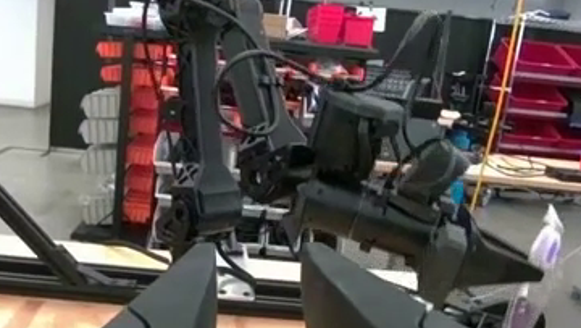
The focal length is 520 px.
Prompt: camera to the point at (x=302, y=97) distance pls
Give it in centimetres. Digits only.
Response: 232.7

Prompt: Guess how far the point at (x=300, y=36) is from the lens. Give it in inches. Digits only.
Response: 97.1

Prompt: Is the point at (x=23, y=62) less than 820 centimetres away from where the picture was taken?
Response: Yes.

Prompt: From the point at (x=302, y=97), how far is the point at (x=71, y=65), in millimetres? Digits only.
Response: 2711

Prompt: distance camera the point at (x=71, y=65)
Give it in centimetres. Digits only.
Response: 418.0

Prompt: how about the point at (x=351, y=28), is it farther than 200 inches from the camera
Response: No.

